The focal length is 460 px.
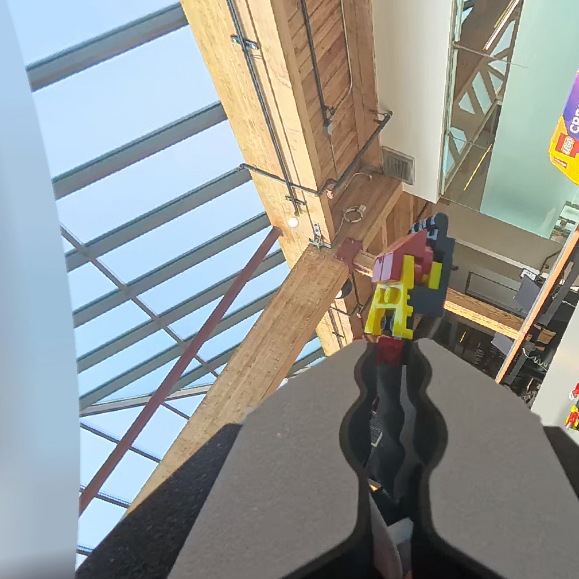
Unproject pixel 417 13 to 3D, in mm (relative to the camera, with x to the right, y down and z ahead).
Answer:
(1200, -2293, 4404)

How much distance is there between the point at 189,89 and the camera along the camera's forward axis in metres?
4.98

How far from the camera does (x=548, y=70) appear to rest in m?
4.04

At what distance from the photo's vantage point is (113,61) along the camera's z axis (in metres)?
4.50

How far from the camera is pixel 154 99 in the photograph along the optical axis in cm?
487.4

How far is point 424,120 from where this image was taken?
5198 millimetres

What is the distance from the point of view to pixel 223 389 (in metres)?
5.11

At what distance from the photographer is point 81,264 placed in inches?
222.04

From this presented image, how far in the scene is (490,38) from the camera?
13.852ft

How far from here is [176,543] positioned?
69 millimetres
